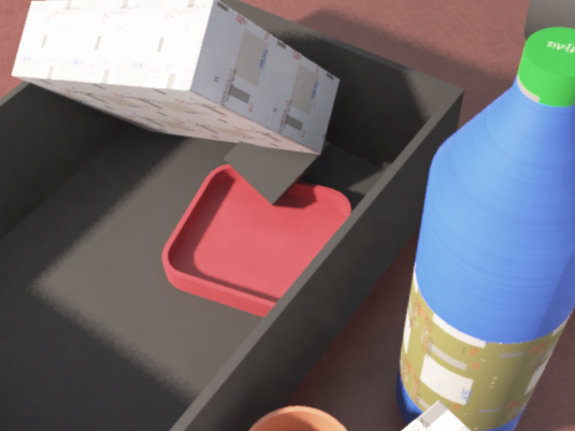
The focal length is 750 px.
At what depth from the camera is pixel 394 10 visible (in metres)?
0.829

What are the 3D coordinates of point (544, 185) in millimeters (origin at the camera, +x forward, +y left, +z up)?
(322, -109, 13)

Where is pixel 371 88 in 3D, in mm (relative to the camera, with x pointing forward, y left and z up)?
(619, -69, 104)

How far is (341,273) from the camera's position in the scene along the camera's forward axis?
0.518 meters

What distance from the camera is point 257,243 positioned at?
63.0cm

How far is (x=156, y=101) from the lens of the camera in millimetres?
540

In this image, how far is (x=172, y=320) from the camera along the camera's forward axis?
589 millimetres

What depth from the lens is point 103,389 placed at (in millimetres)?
554

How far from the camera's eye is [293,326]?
0.485 m

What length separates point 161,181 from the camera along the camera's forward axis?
683 millimetres

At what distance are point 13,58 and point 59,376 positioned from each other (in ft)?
1.324

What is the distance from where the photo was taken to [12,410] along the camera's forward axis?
1.793 ft

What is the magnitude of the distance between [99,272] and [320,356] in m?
0.200

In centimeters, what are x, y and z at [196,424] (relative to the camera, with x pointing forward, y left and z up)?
(42.0, 5.2, -11.8)
